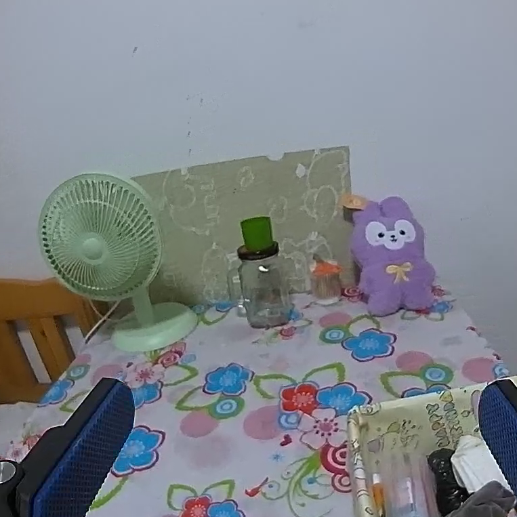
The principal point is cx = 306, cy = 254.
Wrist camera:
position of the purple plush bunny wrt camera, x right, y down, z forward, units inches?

(5.7, -1.5, 28.1)

